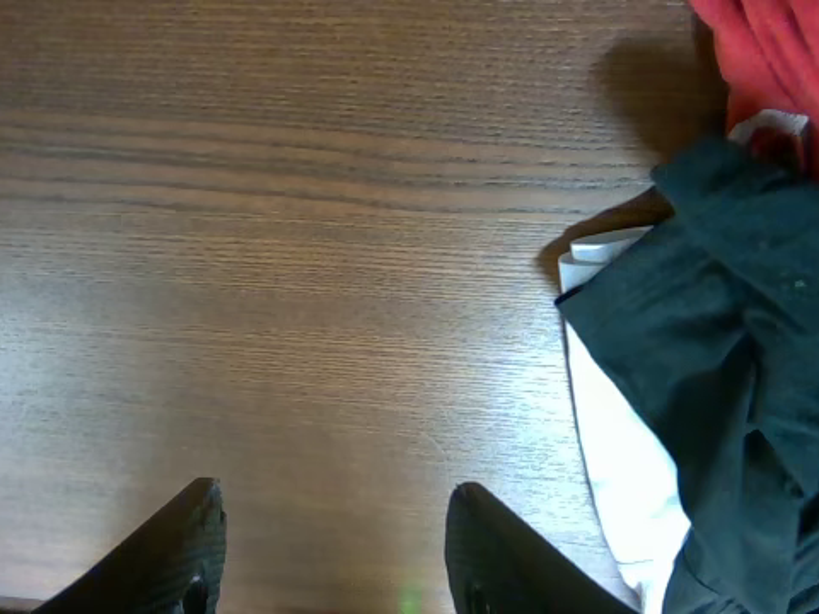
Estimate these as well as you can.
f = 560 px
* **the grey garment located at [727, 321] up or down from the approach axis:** Down.
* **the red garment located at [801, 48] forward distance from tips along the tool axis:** 115 mm.
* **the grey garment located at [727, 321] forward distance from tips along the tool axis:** 123 mm.
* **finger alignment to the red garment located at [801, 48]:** Right by 142 mm, up by 73 mm.
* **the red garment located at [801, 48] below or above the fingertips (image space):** Above.
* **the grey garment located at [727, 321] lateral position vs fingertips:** Right by 154 mm.
